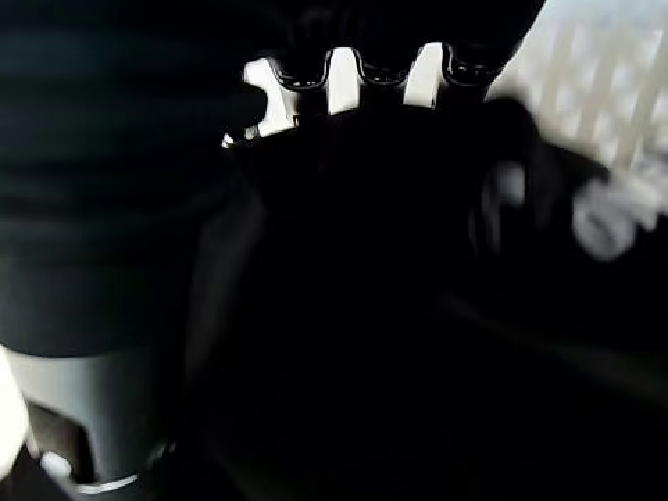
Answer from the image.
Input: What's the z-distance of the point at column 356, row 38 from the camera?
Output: The camera is 0.079 m from the point at column 356, row 38.
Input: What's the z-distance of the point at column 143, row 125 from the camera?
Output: The camera is 0.062 m from the point at column 143, row 125.
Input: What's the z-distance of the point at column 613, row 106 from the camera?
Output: The camera is 0.206 m from the point at column 613, row 106.
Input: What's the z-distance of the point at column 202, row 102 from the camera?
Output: The camera is 0.068 m from the point at column 202, row 102.
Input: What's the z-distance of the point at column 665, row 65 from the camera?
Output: The camera is 0.189 m from the point at column 665, row 65.
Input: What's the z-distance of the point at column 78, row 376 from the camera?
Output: The camera is 0.062 m from the point at column 78, row 376.
